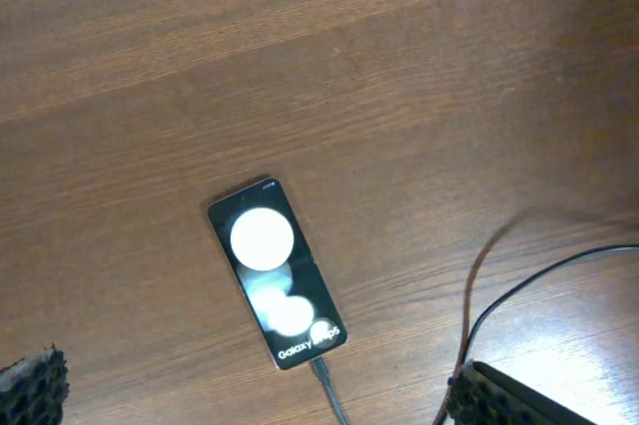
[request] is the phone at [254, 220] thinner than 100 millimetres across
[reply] Yes.
